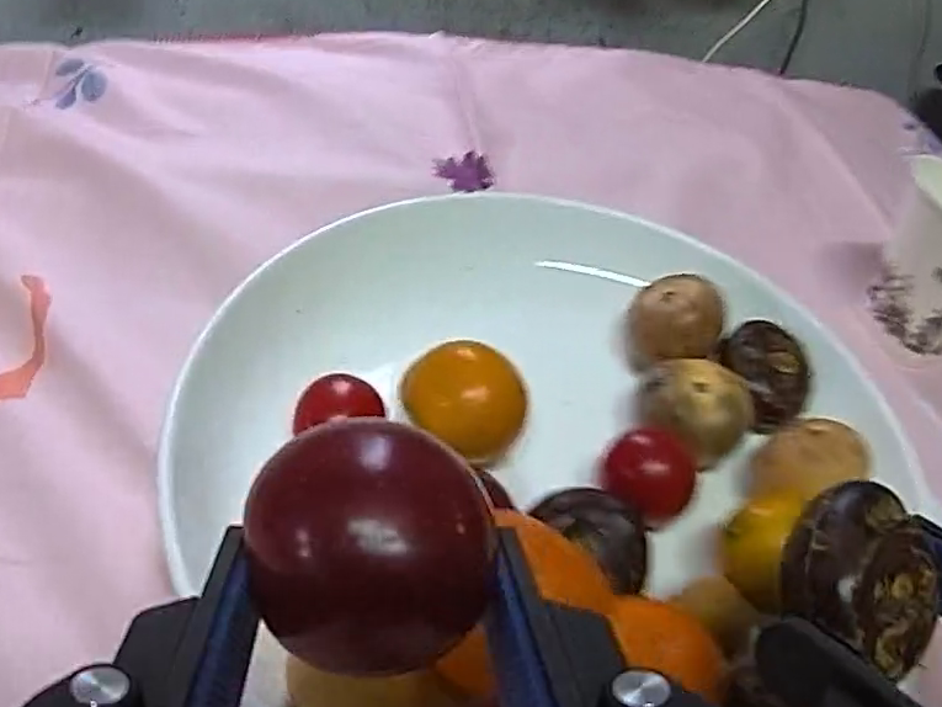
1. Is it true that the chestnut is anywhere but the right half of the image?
No
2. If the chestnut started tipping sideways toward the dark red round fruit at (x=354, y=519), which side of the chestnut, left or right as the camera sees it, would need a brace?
Left
